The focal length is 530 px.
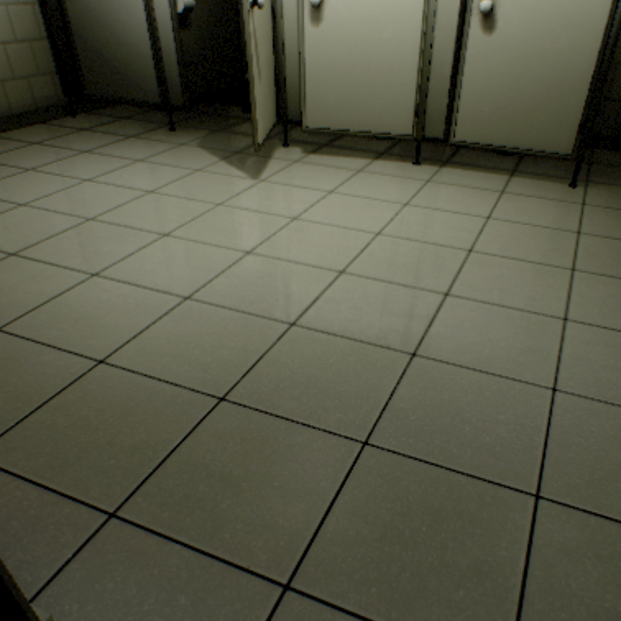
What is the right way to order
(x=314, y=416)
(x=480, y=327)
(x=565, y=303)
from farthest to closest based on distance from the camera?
1. (x=565, y=303)
2. (x=480, y=327)
3. (x=314, y=416)

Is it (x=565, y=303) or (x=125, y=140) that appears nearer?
(x=565, y=303)

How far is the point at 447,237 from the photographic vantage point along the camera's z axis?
2834mm

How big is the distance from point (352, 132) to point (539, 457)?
3062mm

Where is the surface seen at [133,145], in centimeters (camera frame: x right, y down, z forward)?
(-135, -125, 440)

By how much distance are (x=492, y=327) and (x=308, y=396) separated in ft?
2.75

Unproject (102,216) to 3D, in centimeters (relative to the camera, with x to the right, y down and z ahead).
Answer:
(-115, -50, 312)

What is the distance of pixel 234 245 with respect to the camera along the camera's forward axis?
9.06ft

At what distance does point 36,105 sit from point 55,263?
303cm

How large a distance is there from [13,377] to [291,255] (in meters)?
1.32

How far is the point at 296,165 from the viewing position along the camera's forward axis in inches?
156

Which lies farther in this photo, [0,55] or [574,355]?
[0,55]

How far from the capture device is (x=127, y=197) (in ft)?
11.1

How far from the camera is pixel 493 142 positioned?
3639 millimetres

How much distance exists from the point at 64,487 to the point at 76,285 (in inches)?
47.3

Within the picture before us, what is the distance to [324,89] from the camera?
390 cm

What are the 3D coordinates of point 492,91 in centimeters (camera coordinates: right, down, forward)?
(119, -140, 351)

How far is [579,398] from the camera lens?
168 cm

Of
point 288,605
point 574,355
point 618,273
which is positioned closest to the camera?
point 288,605

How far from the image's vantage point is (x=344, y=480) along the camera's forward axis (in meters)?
1.41

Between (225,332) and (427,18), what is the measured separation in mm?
2620

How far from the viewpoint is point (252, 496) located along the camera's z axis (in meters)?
1.37

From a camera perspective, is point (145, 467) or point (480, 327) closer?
point (145, 467)
